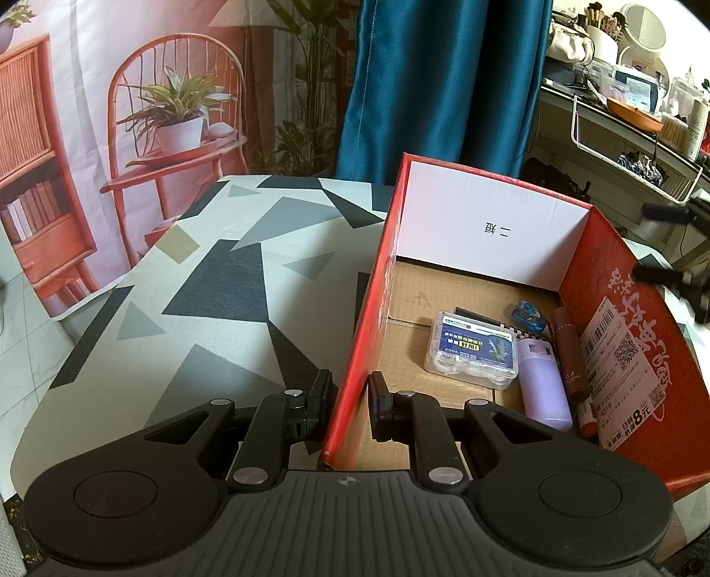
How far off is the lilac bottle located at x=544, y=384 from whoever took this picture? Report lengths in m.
0.232 m.
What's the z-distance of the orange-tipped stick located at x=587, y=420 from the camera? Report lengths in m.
0.212 m.
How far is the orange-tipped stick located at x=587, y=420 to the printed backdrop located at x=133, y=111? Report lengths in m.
0.994 m.
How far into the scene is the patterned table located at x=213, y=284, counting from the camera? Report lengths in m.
0.333 m.
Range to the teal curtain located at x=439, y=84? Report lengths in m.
0.427 m.
